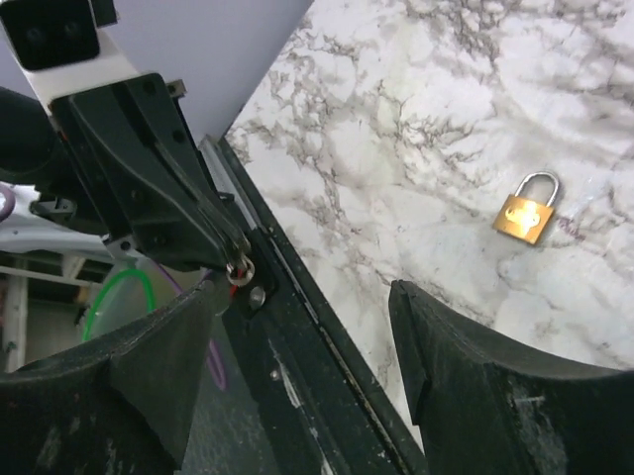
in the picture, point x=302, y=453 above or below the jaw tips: below
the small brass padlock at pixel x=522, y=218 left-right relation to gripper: right
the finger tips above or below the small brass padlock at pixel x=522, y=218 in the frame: below
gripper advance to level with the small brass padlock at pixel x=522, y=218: 0.127 m
